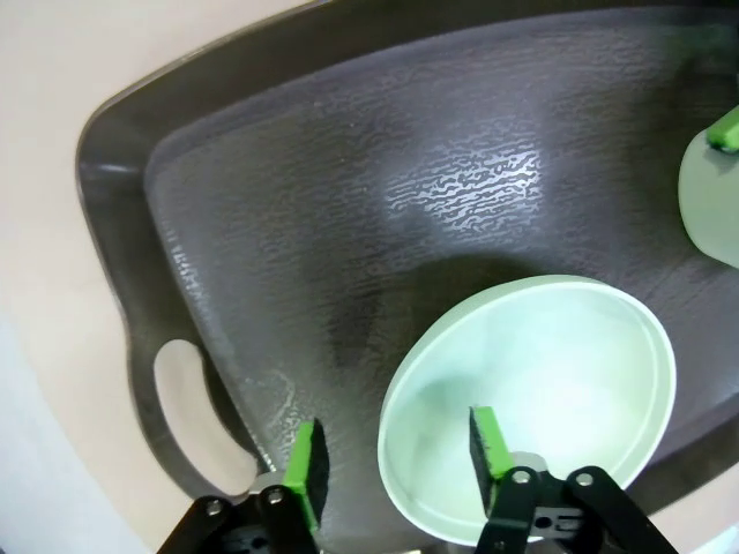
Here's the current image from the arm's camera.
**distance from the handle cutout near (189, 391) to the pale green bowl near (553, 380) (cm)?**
16.2

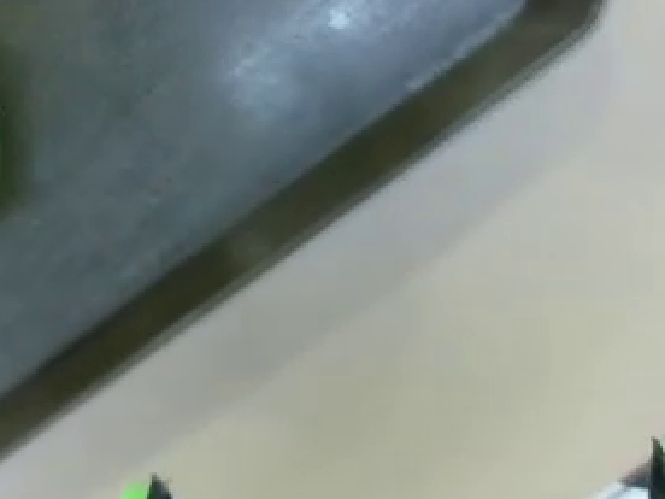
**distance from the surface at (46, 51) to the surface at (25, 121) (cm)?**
2.7

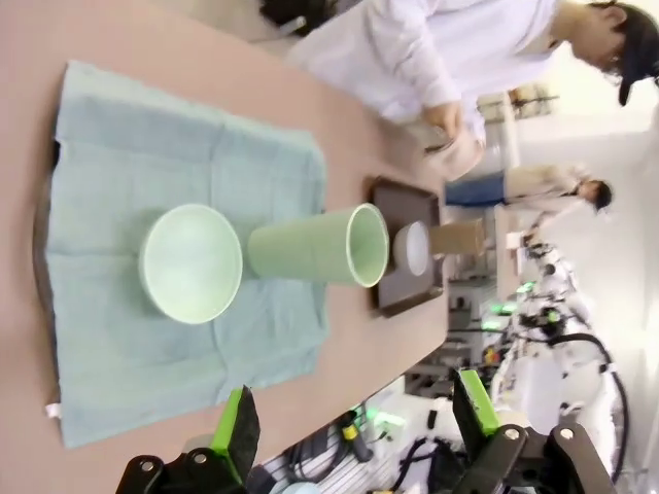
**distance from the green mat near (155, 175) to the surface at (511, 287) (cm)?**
242.5

